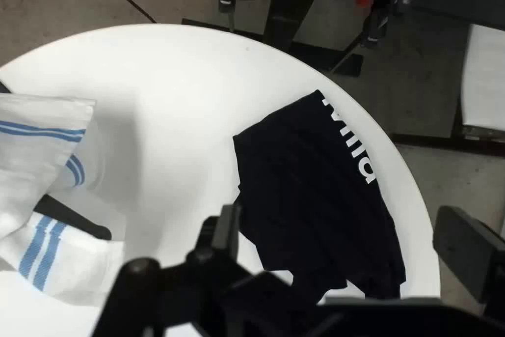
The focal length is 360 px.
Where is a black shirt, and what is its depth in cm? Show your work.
Pixel: (306, 197)
Edge pixels: (275, 111), (339, 288)
Size in pixels = sqrt((339 - 275)^2 + (288 - 111)^2) = 188 px
True size: about 30.9 cm
Depth = focal length * true size / size in pixels = 360 * 30.9 / 188 = 59.2 cm
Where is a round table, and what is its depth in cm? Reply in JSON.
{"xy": [173, 64], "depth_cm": 56.1}
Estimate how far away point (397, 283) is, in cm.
59.6
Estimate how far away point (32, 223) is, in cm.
33.8
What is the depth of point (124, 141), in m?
0.57
